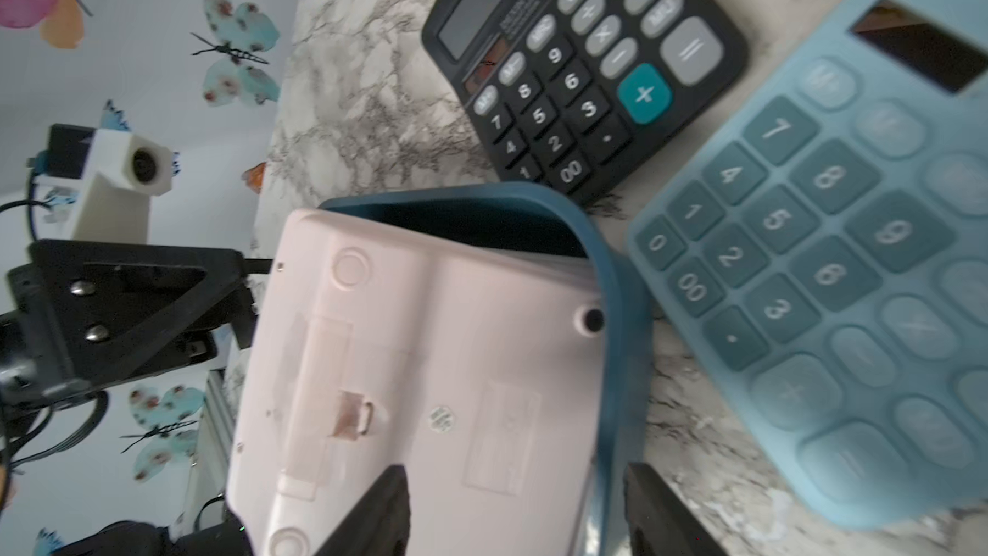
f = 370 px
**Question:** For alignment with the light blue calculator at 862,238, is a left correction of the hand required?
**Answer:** no

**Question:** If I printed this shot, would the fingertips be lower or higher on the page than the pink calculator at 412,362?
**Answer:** lower

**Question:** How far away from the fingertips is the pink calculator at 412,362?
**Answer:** 4.9 centimeters

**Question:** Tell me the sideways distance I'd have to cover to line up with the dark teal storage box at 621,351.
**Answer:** right by 3.1 centimeters

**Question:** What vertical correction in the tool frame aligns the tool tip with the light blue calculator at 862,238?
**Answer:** up by 5.0 centimeters

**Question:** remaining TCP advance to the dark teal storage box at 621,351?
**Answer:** 2.1 centimeters

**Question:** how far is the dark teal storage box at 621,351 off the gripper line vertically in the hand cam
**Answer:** up by 2.5 centimeters

